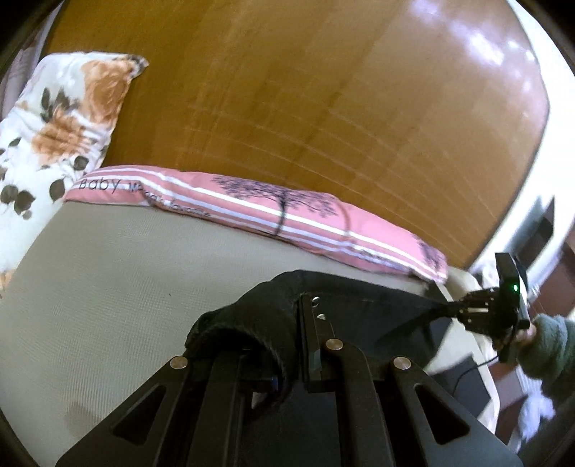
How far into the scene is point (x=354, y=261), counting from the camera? 456 mm
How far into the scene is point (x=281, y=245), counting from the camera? 408 mm
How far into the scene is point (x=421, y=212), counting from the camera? 635 mm
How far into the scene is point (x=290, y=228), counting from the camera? 389 mm
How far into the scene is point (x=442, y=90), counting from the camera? 382 mm
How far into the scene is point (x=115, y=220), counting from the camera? 267 mm
